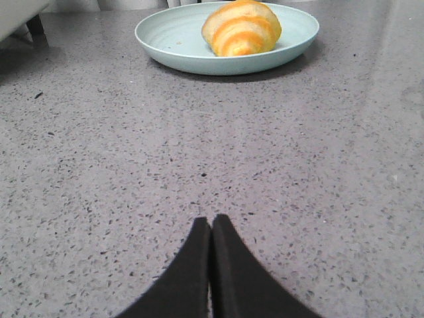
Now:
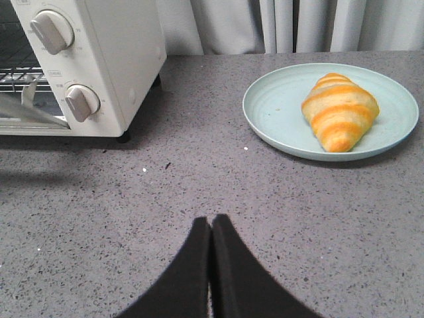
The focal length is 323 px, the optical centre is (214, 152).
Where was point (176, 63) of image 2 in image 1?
[66, 18]
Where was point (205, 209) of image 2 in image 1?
[81, 128]
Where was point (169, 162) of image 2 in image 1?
[42, 92]
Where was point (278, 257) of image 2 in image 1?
[171, 159]
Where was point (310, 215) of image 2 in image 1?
[211, 120]
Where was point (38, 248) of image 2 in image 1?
out of view
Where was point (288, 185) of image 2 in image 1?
[187, 99]
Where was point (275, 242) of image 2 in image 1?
[169, 147]
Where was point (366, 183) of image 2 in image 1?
[271, 90]
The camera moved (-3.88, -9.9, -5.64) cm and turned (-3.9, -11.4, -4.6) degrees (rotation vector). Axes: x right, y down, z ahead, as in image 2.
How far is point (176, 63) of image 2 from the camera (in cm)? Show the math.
In image 1: (66, 18)
Lens distortion: small
Without the rotation = (66, 18) rotated by (3.9, 11.4, 4.6) degrees = (146, -8)
Shift in y = -8 - 63 = -71 px
Pixels from centre = -8 - 152 = -160 px
Depth = (focal length * move down - pixels from centre * move ahead) / shift = (323 * (-9.9) - (-160) * (-5.64)) / (-71) = (-3197.7 - 902.4) / (-71) = -4100.1 / (-71) = 57.7 cm
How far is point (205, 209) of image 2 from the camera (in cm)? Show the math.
In image 1: (81, 128)
Lens distortion: small
Without the rotation = (81, 128) rotated by (3.9, 11.4, 4.6) degrees = (154, 100)
Shift in y = 100 - 209 = -109 px
Pixels from centre = 100 - 152 = -52 px
Depth = (focal length * move down - pixels from centre * move ahead) / shift = (323 * (-9.9) - (-52) * (-5.64)) / (-109) = (-3197.7 - 293.28) / (-109) = -3490.98 / (-109) = 32.0 cm
